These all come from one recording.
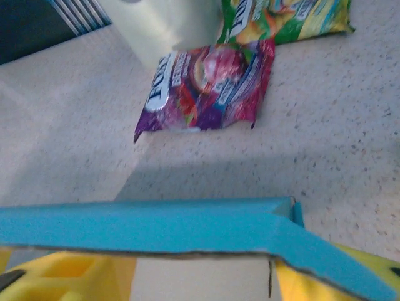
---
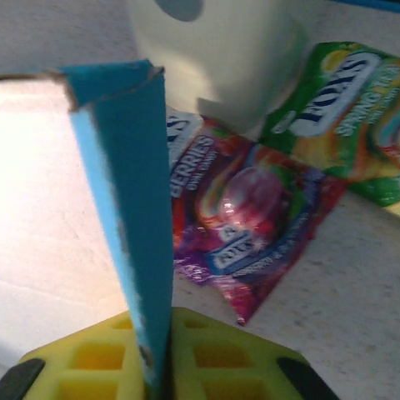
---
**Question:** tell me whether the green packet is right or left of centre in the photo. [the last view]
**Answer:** right

